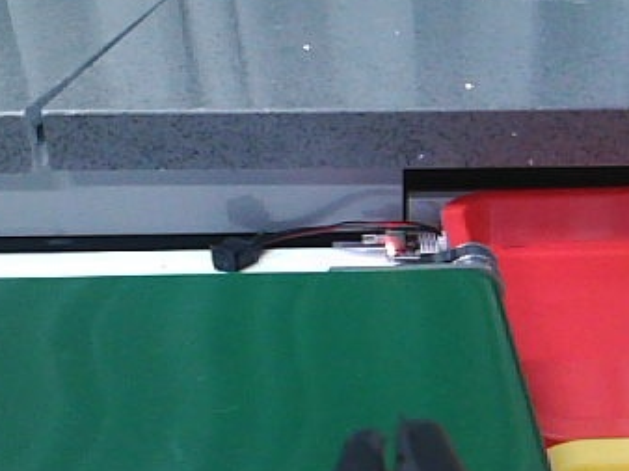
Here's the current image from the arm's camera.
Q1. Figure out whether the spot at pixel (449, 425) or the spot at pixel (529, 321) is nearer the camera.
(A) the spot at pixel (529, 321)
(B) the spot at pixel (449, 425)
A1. B

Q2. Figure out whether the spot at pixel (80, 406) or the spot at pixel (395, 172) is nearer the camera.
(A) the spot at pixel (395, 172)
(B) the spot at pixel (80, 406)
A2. B

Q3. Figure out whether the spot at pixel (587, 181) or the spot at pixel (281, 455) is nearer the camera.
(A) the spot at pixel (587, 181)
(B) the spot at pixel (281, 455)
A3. B

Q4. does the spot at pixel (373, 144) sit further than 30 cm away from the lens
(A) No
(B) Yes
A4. B

